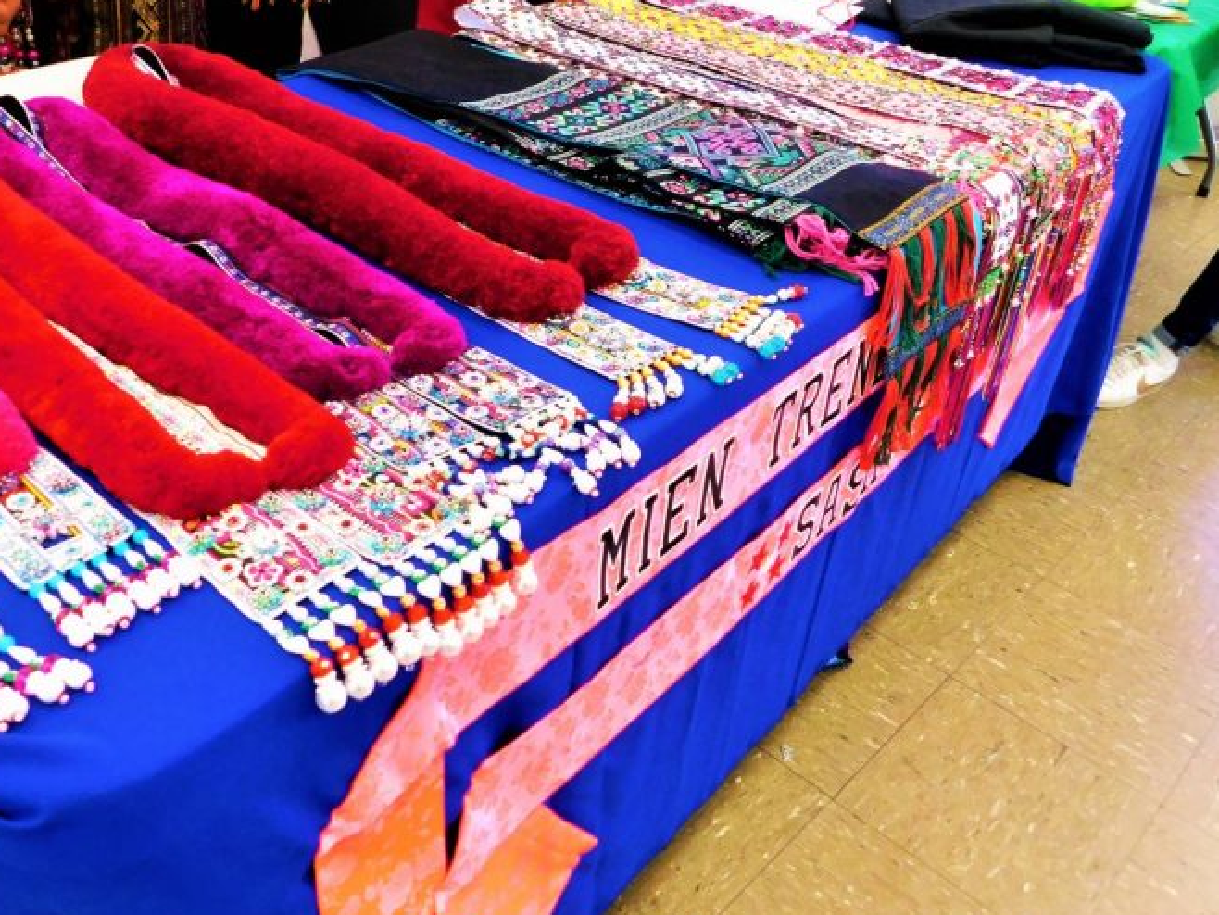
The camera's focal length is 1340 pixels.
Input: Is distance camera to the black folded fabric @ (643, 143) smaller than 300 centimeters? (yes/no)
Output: yes
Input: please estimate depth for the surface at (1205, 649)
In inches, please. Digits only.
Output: 79.8
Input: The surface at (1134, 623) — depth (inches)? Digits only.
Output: 81.3
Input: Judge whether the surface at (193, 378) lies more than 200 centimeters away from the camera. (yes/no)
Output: no
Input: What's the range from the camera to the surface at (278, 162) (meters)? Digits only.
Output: 1.336
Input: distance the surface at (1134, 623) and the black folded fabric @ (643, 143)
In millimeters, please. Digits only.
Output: 1141
